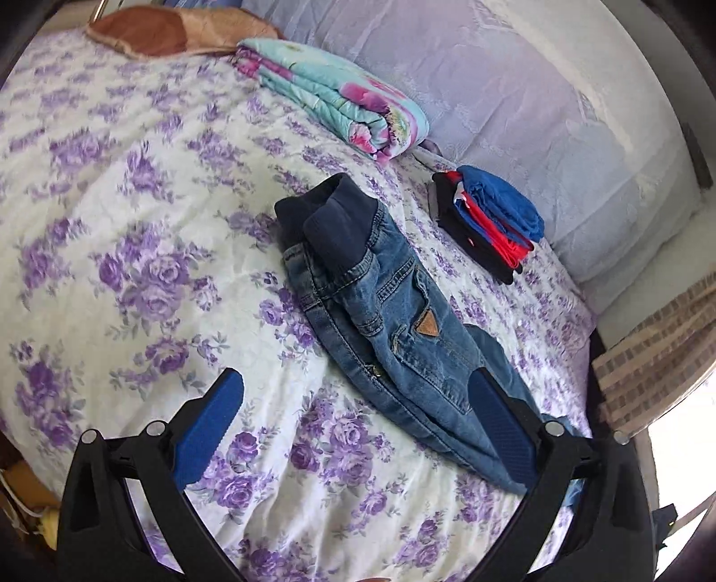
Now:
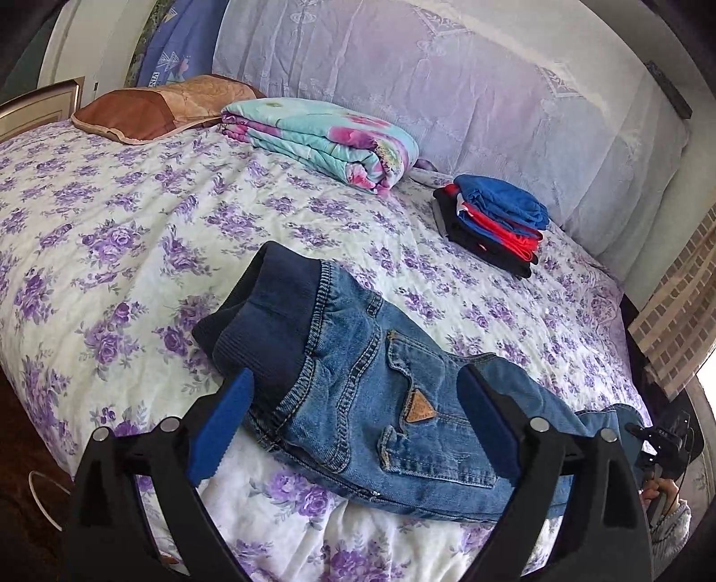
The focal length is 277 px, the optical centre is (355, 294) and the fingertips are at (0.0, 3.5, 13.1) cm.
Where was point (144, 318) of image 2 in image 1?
[83, 239]
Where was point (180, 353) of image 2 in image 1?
[113, 287]
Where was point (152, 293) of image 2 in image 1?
[99, 212]
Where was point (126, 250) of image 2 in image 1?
[91, 162]
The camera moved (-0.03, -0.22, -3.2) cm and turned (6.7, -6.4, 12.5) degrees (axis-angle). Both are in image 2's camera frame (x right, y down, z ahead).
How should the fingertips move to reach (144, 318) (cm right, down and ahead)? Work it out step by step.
Same point in image 1: (83, 239)
Lens distortion: too large to triangulate
Estimated depth ≈ 14.1 cm
Right of the camera ≈ -13.8 cm
Down from the camera ≈ 1.5 cm
From the fingertips = (right, down, depth) - fingertips = (-13.8, 1.5, 14.1) - (0.0, 3.5, 13.1) = (-13.8, -2.0, 1.0) cm
Between the fingers? no
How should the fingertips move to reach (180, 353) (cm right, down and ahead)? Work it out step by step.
Same point in image 1: (113, 287)
Lens distortion: too large to triangulate
Estimated depth ≈ 14.5 cm
Right of the camera ≈ -11.0 cm
Down from the camera ≈ 3.7 cm
From the fingertips = (right, down, depth) - fingertips = (-11.0, 3.7, 14.5) - (0.0, 3.5, 13.1) = (-11.0, 0.2, 1.4) cm
Between the fingers? no
